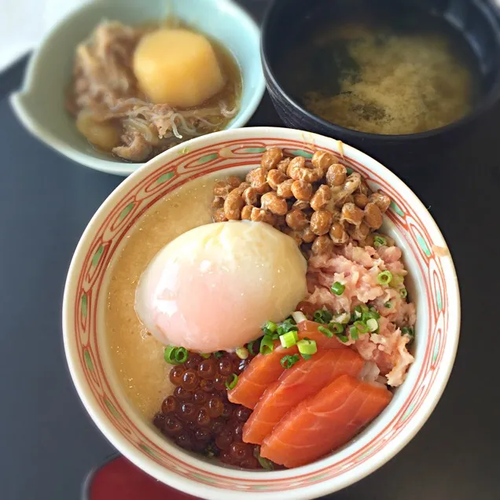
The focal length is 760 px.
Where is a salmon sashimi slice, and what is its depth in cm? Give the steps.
Position in the image: (325, 422)
Edges: (265, 457), (383, 386)
Apparent span = √((383 − 265)² + (457 − 386)²) = 138 px
True span ≈ 4.6 cm
Distance from the camera = focal length × true span / apparent span = 760 × 4.6 / 138 = 25.3 cm
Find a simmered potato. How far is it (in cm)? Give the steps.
Position in the image: (177, 68)
Edges: (135, 50), (222, 86)
Apparent span = √((222 − 135)² + (86 − 50)²) = 94 px
True span ≈ 4.2 cm
Distance from the camera = focal length × true span / apparent span = 760 × 4.2 / 94 = 34.0 cm
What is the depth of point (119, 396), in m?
0.27
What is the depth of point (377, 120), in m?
0.31
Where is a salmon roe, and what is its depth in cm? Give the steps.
Position in the image: (207, 409)
Edges: (189, 354), (226, 463)
Apparent span = √((226 − 189)² + (463 − 354)²) = 115 px
True span ≈ 4.1 cm
Distance from the camera = focal length × true span / apparent span = 760 × 4.1 / 115 = 27.1 cm
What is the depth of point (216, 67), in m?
0.35
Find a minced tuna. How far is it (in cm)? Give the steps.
Position in the image: (373, 295)
Edges: (336, 248), (407, 368)
Apparent span = √((407 − 336)² + (368 − 248)²) = 139 px
True span ≈ 4.9 cm
Distance from the camera = focal length × true span / apparent span = 760 × 4.9 / 139 = 26.8 cm
